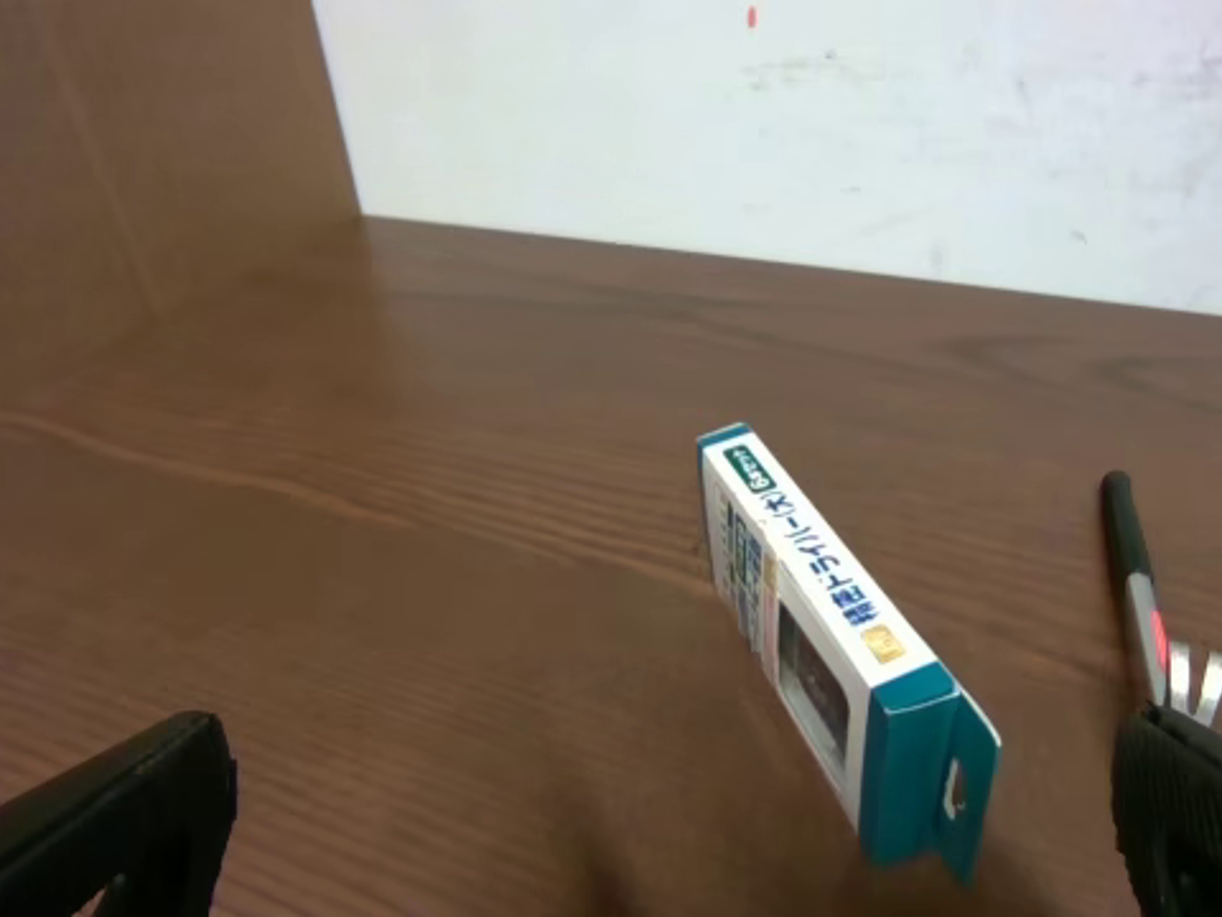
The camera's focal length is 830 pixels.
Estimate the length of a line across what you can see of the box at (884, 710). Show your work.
Physical size ≈ 15.8 cm
Edges: (725, 429), (972, 866)
Size in pixels = √((972 − 725)² + (866 − 429)²) = 502 px
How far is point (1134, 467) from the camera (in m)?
0.41
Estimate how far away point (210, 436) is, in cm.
44.4
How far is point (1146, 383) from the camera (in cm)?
48.2
